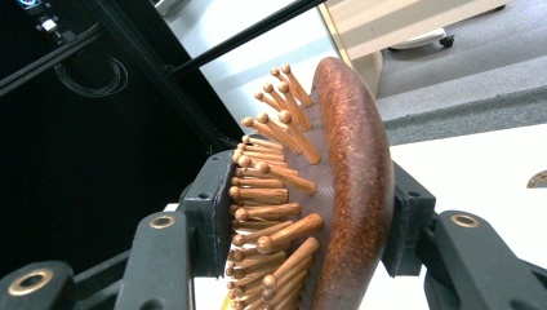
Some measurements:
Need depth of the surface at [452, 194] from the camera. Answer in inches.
approx. 10.1 in
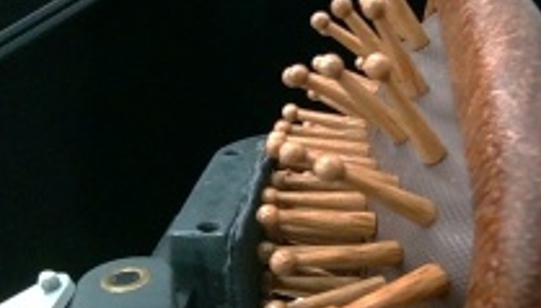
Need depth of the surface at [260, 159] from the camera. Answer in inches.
approx. 4.1 in
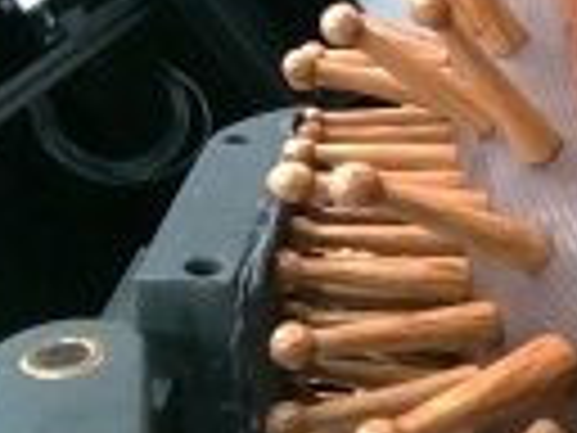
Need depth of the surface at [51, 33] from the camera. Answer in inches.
approx. 57.4 in
